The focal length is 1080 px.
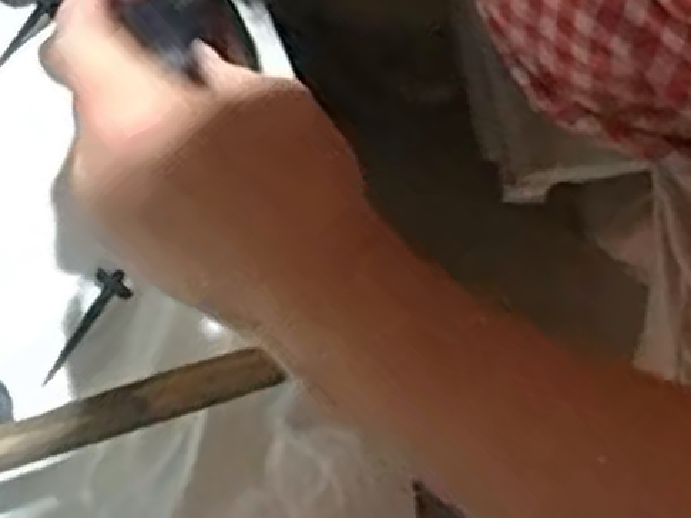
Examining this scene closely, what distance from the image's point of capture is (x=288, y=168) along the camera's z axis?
11.81 inches

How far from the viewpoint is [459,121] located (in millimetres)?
727

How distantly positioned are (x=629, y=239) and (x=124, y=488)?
0.302 metres

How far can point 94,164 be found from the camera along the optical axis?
29.3 centimetres

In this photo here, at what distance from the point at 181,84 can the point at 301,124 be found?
3.6 cm

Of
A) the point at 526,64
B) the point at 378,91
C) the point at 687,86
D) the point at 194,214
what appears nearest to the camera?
the point at 194,214

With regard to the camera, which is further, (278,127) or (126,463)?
(126,463)

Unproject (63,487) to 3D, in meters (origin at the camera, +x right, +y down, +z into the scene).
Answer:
(-0.146, 0.119, 0.558)

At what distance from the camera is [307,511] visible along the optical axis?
1.410ft

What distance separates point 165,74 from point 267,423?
7.88 inches

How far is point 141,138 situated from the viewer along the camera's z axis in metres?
0.289

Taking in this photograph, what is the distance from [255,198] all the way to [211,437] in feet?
0.655

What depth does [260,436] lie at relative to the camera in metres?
0.460

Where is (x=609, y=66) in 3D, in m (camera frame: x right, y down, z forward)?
(0.092, -0.067, 0.381)

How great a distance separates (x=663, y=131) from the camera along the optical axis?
1.330ft

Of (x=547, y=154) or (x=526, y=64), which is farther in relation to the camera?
(x=547, y=154)

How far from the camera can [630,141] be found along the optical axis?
416 mm

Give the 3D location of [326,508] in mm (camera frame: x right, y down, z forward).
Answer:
(-7, 99, 431)

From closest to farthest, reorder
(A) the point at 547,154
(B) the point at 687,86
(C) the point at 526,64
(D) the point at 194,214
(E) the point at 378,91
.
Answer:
(D) the point at 194,214, (B) the point at 687,86, (C) the point at 526,64, (A) the point at 547,154, (E) the point at 378,91

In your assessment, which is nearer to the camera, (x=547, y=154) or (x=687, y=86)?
(x=687, y=86)

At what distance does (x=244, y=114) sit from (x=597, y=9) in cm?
13.8

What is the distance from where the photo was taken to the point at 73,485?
1.817 feet

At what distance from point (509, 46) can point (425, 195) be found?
0.296 m
